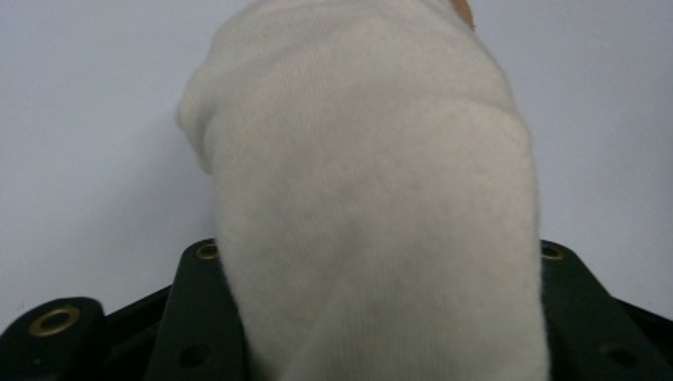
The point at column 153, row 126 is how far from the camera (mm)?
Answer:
128 mm or so.
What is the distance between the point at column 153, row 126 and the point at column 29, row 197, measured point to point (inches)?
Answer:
Roughly 1.7 in.
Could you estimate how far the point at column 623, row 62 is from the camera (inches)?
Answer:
Its depth is about 7.7 in.
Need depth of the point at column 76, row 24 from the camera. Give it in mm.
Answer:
141 mm from the camera.
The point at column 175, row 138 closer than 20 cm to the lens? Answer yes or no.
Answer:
yes
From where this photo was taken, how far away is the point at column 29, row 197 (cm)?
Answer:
I'd say 11.0 cm.
